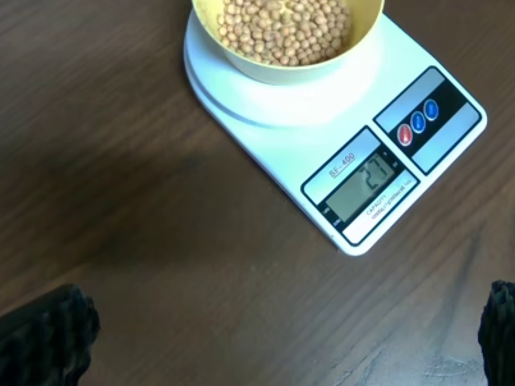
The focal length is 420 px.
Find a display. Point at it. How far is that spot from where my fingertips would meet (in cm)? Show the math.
Where the fingertips would meet: at (287, 313), depth ≈ 9.5 cm
Display: at (372, 174), depth ≈ 28.7 cm
Ahead = object depth - fingertip depth = 28.7 - 9.5 = 19.2 cm
Right of the fingertips ≈ 5.7 cm
Down from the fingertips ≈ -2.8 cm
Straight-line distance = √(ahead² + right² + down²) = √(19.2² + 5.7² + (-2.8)²) = 20.2 cm
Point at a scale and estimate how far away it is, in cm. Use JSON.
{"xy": [355, 136], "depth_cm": 29.1}
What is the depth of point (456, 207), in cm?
30.0
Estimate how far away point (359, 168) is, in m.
0.287
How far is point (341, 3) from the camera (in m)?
0.292
